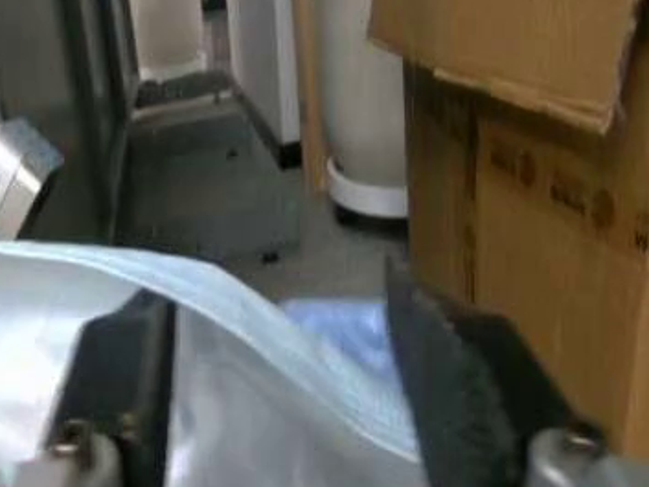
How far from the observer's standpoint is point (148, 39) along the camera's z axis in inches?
95.22

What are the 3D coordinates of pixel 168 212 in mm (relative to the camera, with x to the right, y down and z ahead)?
(-394, -59, 1476)

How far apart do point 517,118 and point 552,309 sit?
0.475 feet

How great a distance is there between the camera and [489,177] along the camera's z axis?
700 millimetres

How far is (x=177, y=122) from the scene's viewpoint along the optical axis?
2020 millimetres

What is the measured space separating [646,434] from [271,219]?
961 millimetres

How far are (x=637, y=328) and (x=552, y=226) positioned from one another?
4.32 inches

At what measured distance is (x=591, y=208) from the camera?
558mm

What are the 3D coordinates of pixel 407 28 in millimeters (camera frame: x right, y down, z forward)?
(97, -196, 782)

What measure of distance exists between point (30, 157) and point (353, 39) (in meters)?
1.13

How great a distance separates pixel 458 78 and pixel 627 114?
19.2cm

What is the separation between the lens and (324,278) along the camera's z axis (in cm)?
123.2

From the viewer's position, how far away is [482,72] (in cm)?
62.7

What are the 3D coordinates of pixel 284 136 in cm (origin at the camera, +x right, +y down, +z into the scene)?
(-11.3, -21.0, 162.3)

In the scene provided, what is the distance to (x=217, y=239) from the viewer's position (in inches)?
52.58

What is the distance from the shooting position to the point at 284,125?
1.61 m

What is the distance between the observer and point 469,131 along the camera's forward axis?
2.384ft
